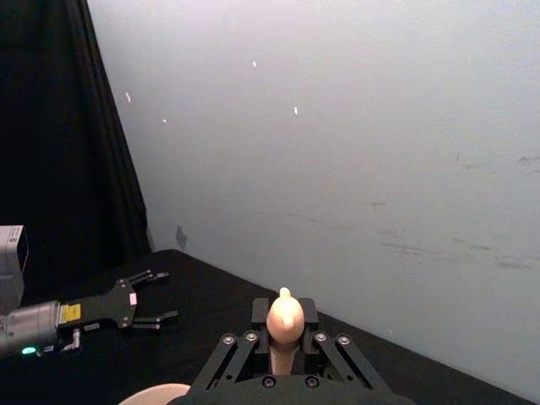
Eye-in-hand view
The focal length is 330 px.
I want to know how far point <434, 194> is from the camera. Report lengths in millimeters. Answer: approximately 406 mm
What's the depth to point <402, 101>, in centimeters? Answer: approximately 40.2 cm
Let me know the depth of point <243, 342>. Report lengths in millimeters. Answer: approximately 130 mm
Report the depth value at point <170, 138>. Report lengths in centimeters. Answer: approximately 83.1 cm
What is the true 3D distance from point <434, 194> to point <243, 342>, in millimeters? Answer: approximately 355 mm
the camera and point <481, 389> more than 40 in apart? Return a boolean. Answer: false
